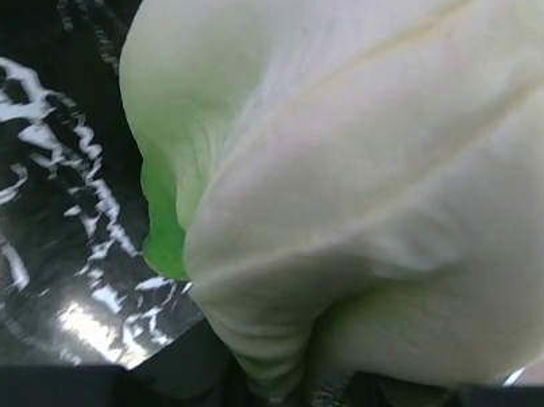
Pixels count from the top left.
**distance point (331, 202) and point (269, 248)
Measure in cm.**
1.1

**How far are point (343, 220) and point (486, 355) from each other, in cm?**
2.8

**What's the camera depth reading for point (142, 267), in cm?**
24.1

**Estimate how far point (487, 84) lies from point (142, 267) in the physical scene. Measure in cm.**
20.6

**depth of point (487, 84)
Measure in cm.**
5.6

